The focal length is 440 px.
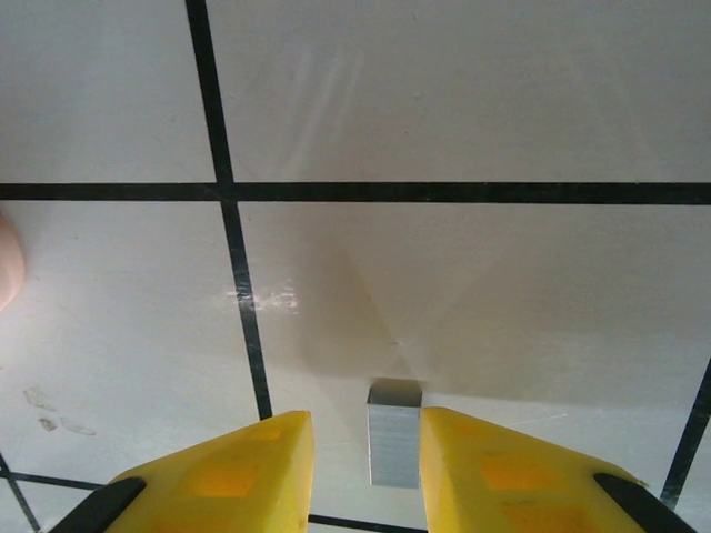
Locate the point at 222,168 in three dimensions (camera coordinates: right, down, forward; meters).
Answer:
(-0.027, -0.021, 0.088)

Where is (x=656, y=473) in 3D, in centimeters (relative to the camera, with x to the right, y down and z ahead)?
(7.1, 4.8, 10.2)

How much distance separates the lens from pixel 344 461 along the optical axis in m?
0.118

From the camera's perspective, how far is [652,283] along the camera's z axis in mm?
83

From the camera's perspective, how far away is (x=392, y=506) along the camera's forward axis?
123 mm

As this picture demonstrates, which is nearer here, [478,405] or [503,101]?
[503,101]

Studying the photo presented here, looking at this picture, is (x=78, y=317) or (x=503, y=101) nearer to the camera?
(x=503, y=101)

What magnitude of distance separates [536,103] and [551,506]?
0.061m

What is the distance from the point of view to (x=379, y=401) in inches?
4.17

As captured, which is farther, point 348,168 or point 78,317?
point 78,317

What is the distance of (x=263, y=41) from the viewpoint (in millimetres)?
77

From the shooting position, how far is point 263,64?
3.09 inches

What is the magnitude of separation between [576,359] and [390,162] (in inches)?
2.25

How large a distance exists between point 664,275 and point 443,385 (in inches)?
1.96

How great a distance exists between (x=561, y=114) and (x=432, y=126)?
0.021 metres

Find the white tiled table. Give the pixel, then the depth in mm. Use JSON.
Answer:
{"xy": [500, 300], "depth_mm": 90}

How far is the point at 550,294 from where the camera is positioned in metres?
0.088

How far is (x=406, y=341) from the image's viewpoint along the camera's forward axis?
0.098 metres
